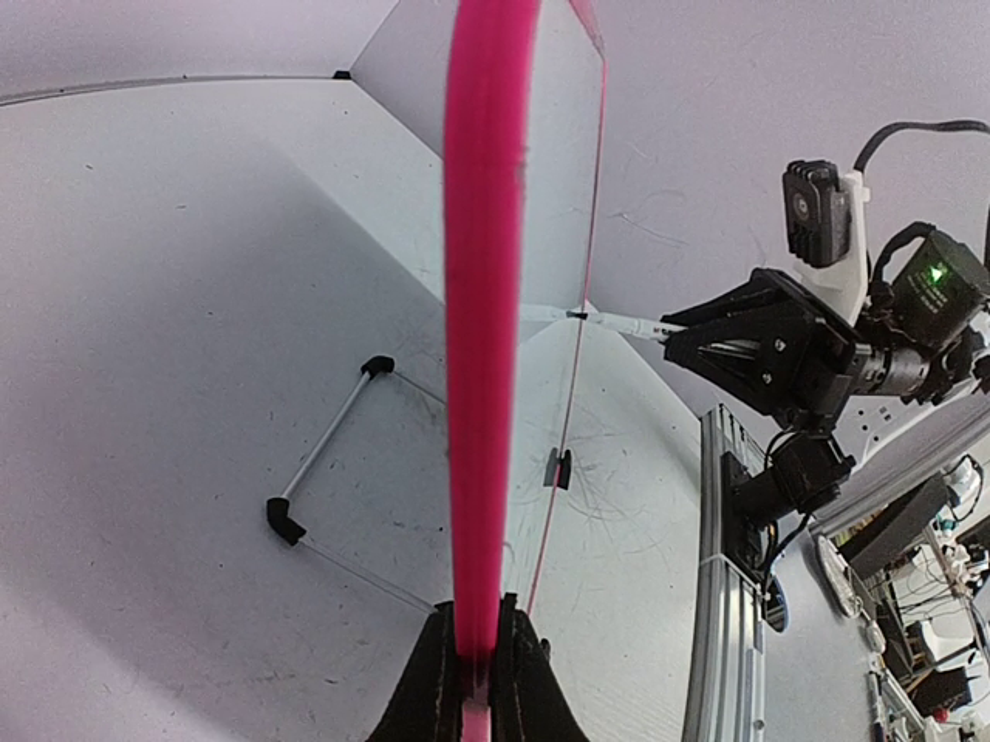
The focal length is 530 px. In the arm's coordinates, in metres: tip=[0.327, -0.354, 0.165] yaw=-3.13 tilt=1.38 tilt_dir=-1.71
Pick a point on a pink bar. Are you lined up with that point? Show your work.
Pink bar: pixel (483, 309)
Going straight down, the gripper lands at: (256, 715)
Gap right in the picture ≈ -0.045 m, ignoring height (the point only appears right of the landing spot because of the viewpoint)
Gap up in the picture ≈ -0.001 m
Picture right, in the arm's axes = (cos(yaw), sin(yaw)) = (cos(-3.13), sin(-3.13)) = (-1.000, -0.012)
Picture up, in the arm's axes = (-sin(yaw), cos(yaw)) = (0.012, -1.000)
Move = gap right × picture right + gap up × picture up = -0.045 × (-1.000, -0.012) + (-0.001) × (0.012, -1.000) = (0.045, 0.002) m
Goal = tip + move = (0.327, -0.354) + (0.045, 0.002) = (0.372, -0.352) m
Length of the move = √(0.045² + 0.002²) = 0.045 m
Lined up (within 0.02 m)? 0.045 ≥ 0.02, so no
